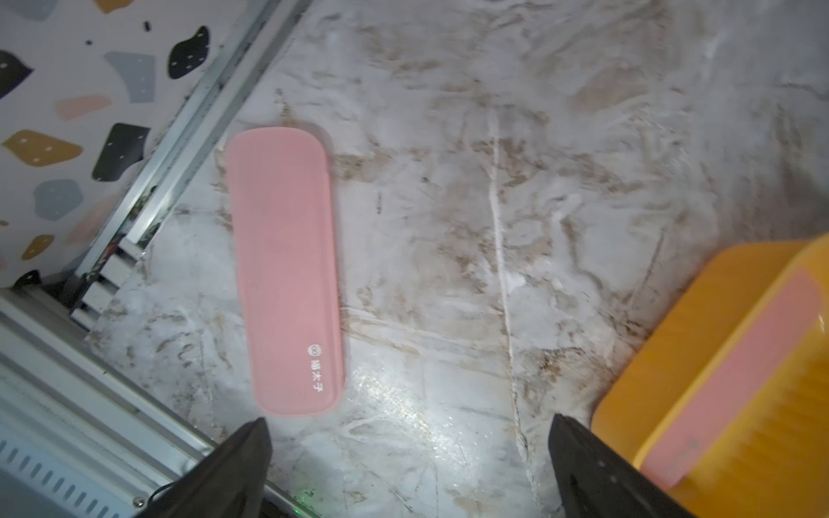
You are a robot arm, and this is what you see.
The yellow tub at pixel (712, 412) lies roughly 312 mm from the fingertips.
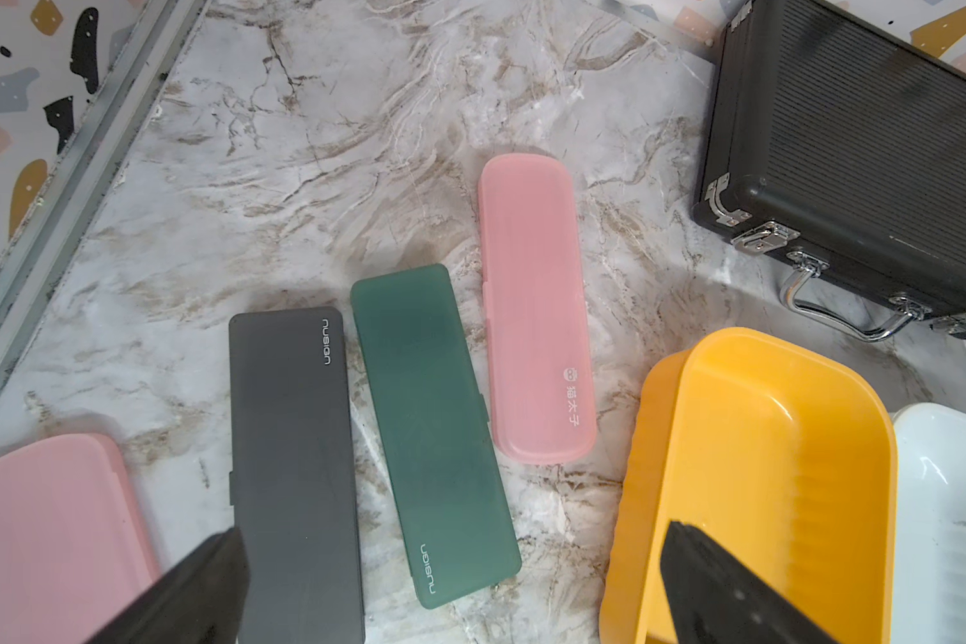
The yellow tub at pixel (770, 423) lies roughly 362 mm from the fingertips.
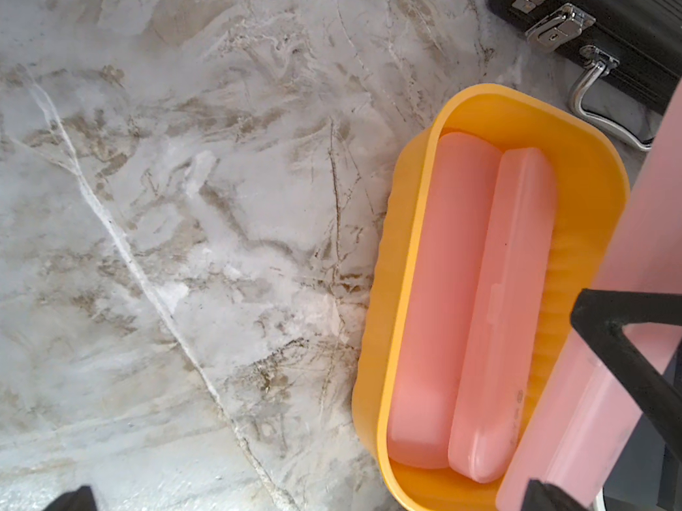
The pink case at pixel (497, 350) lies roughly 229 mm from the fingertips.
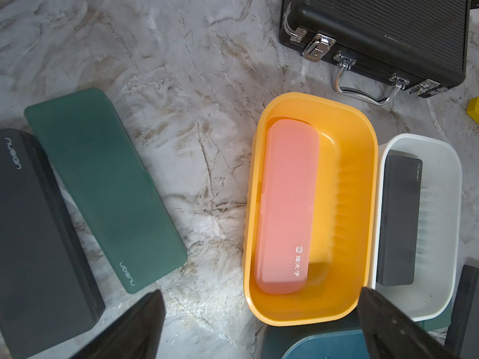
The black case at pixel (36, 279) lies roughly 234 mm from the fingertips.
